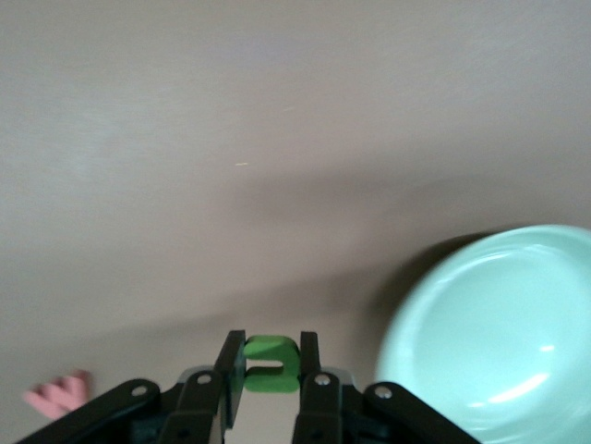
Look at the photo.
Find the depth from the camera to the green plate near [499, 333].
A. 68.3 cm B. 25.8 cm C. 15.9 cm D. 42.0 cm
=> B
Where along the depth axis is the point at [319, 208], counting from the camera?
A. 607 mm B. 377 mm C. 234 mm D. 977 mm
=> C
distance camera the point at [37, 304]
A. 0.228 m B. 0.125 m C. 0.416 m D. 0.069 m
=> A
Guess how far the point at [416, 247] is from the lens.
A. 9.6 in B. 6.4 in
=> A
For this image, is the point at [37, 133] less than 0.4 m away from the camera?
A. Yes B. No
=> A
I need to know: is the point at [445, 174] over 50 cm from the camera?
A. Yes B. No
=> B
